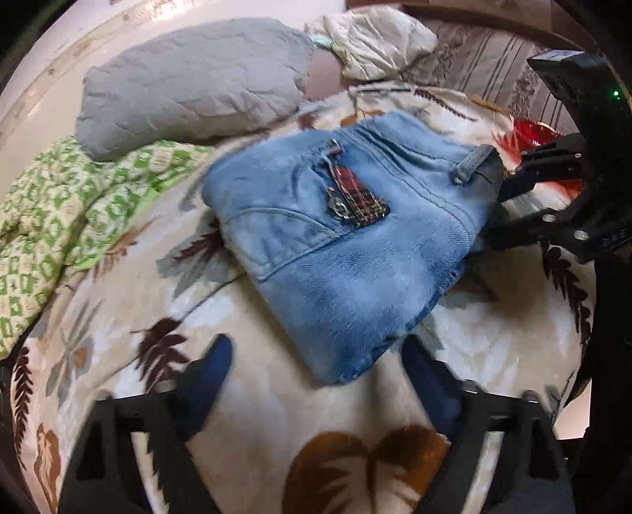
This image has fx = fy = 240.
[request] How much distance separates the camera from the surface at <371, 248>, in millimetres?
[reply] About 119 mm from the camera.
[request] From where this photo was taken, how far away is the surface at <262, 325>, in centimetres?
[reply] Approximately 17.1 cm.
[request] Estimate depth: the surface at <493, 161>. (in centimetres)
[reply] The surface at <493, 161> sits about 13.2 cm away.
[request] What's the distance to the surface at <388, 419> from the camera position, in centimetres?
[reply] It's 11.7 cm away.
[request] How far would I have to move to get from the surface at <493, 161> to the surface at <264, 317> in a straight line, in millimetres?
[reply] About 213 mm apart.
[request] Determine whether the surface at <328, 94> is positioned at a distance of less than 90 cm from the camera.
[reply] yes
